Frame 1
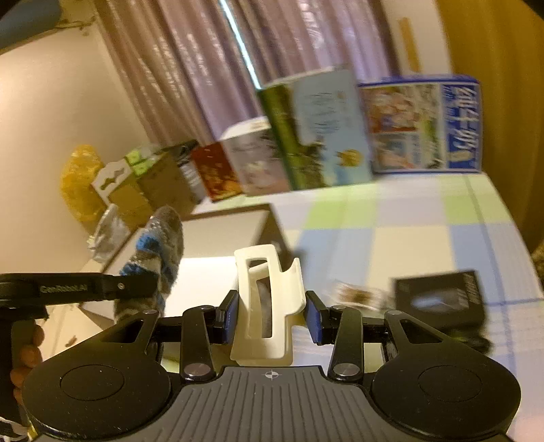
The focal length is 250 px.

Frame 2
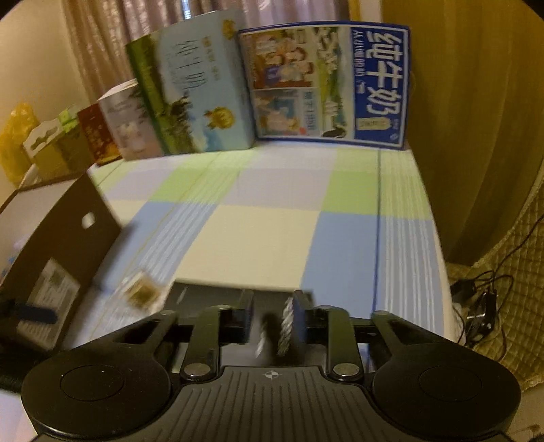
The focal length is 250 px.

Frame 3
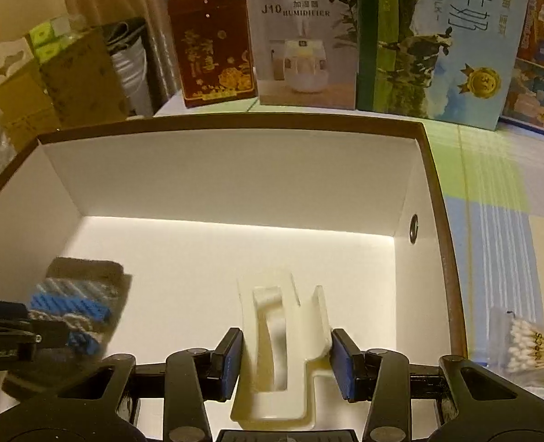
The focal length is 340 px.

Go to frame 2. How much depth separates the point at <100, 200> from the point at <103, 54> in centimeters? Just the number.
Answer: 82
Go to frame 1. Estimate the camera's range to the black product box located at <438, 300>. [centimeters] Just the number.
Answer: 25
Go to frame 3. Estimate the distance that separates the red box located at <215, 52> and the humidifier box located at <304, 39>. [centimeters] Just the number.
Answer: 12
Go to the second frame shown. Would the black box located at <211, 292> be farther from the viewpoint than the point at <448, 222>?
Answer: No
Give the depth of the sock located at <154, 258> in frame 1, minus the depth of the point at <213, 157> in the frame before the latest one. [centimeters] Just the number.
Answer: -28
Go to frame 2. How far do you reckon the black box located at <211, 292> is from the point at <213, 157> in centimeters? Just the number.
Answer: 33
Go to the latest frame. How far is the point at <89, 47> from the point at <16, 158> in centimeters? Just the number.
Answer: 94
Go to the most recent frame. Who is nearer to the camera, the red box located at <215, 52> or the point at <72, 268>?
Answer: point at <72, 268>
